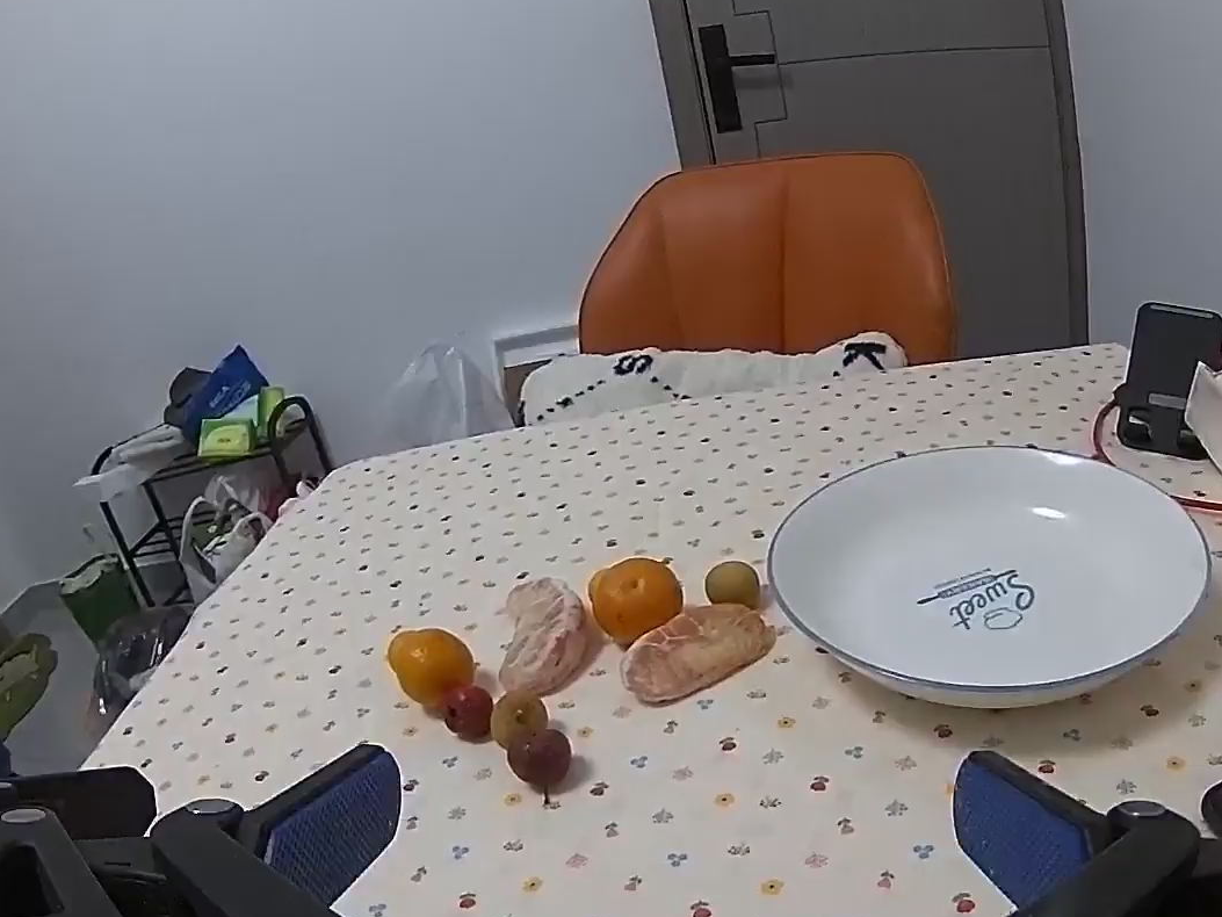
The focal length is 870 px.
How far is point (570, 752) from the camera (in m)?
0.350
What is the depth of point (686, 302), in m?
1.039
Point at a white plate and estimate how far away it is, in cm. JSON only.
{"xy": [980, 573], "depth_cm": 41.5}
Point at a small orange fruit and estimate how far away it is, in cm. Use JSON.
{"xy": [637, 594], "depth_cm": 41.1}
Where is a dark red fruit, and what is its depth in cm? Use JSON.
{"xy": [463, 705], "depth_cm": 38.0}
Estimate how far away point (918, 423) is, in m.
0.590
